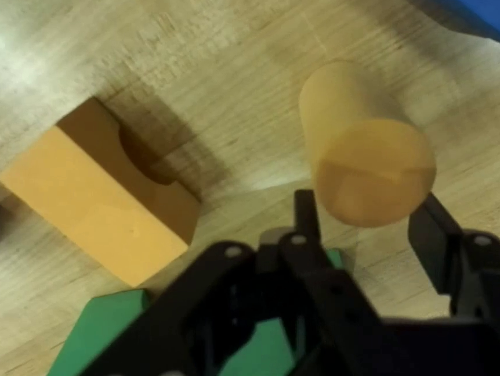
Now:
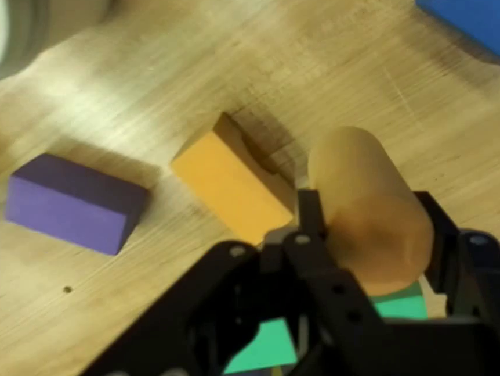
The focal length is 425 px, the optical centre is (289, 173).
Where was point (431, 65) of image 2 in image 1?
[382, 33]
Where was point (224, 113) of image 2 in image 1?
[94, 98]
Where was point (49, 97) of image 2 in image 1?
out of view
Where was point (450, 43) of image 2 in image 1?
[407, 2]
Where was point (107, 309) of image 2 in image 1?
out of view
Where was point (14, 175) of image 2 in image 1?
out of view
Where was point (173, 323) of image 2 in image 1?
on the gripper
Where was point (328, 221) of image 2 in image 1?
moved
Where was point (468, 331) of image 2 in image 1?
on the gripper
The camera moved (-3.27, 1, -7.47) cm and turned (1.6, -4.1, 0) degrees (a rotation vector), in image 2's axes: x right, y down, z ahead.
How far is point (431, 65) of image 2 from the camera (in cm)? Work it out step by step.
Same point in image 1: (382, 33)
Lens distortion: small
Without the rotation = (382, 33) rotated by (-1.6, 4.1, 0) degrees = (413, 44)
Disparity in y = 44 − 65 = -21 px
Pixels from centre = 44 − 173 = -129 px
Depth = (focal length × move down − pixels from centre × move ahead) ÷ disparity = (425 × 1 − (-129) × (-7.47)) ÷ (-21) = (425 − 963.63) ÷ (-21) = -538.63 ÷ (-21) = 25.6 cm
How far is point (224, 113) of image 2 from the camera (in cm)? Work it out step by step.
Same point in image 1: (94, 98)
Lens distortion: small
Without the rotation = (94, 98) rotated by (-1.6, 4.1, 0) degrees = (130, 112)
Disparity in x = 130 − 224 = -94 px
Pixels from centre = 130 − 289 = -159 px
Depth = (focal length × move right − pixels from centre × move ahead) ÷ disparity = (425 × (-3.27) − (-159) × (-7.47)) ÷ (-94) = (-1389.75 − 1187.73) ÷ (-94) = -2577.48 ÷ (-94) = 27.4 cm
